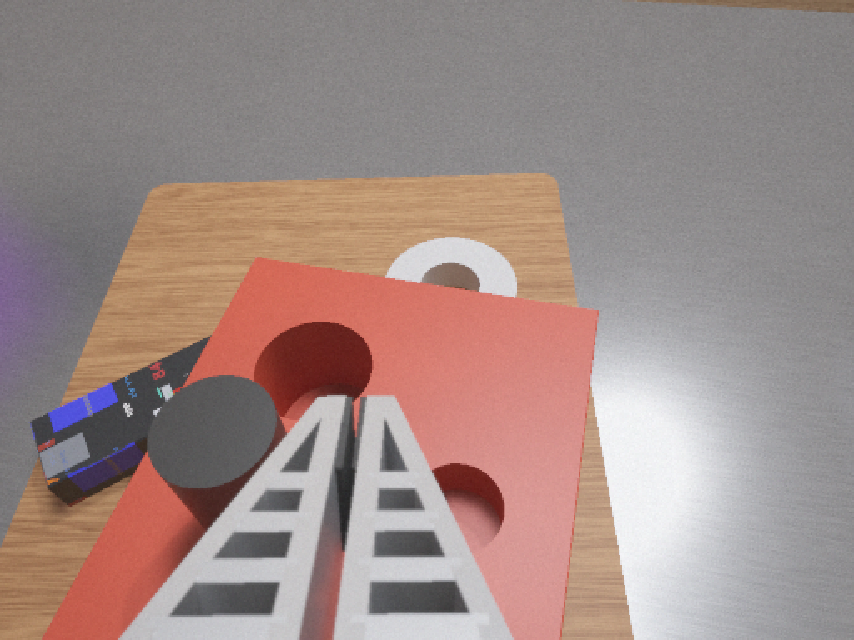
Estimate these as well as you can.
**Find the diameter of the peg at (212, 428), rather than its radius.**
about 0.034 m

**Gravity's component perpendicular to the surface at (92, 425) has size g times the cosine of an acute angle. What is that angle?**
about 0 deg

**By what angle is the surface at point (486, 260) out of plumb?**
about 90 deg

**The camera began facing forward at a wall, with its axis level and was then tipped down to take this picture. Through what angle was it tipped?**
about 51 deg

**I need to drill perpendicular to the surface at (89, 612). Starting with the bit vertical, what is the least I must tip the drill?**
about 0 deg

